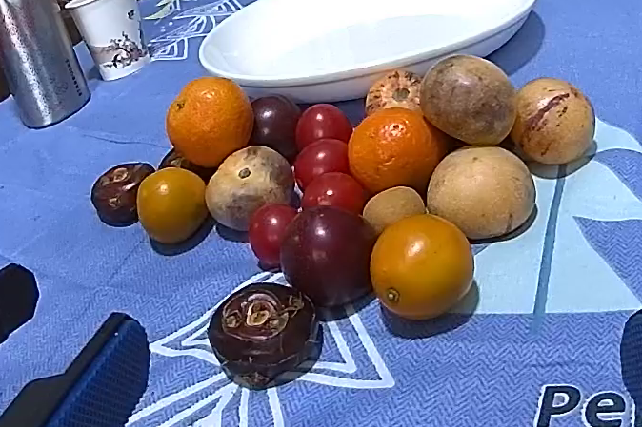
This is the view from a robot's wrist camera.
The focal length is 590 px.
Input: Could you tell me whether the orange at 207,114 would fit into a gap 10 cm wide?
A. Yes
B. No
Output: A
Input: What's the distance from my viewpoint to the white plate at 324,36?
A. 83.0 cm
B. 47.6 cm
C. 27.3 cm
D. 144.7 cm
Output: B
